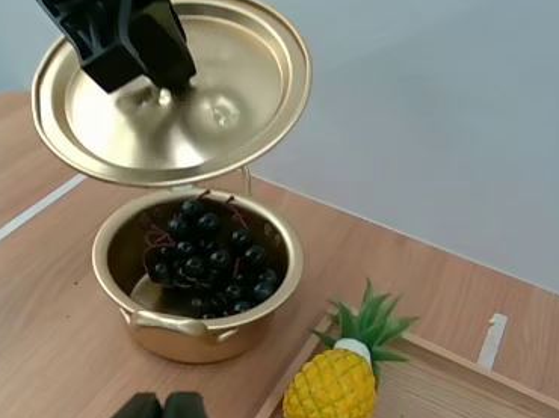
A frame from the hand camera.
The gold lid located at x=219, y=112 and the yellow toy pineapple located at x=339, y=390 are 19.2 centimeters apart.
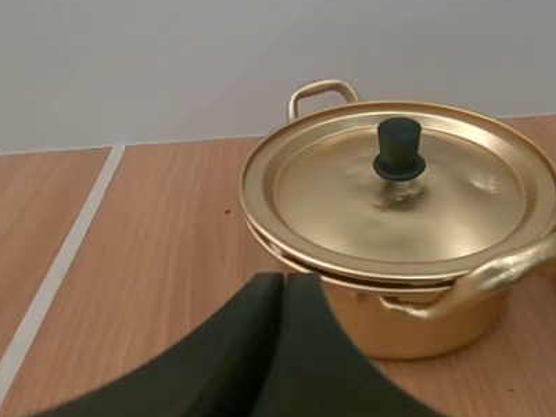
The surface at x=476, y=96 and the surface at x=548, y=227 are 27.2 centimeters apart.
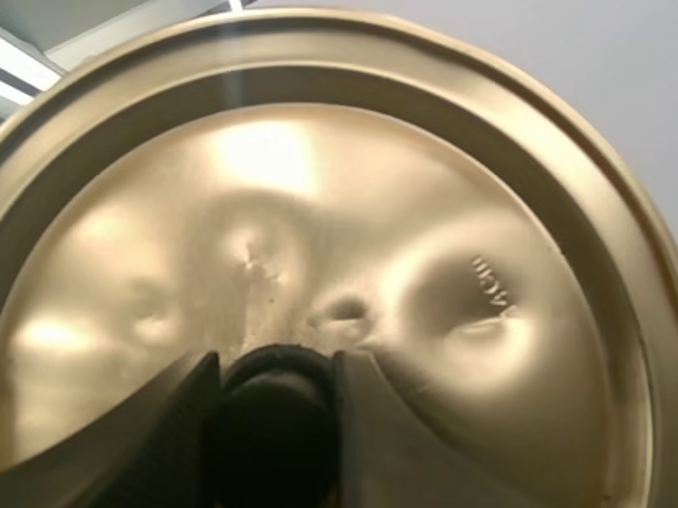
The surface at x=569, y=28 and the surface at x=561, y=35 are 0.6 centimeters apart.
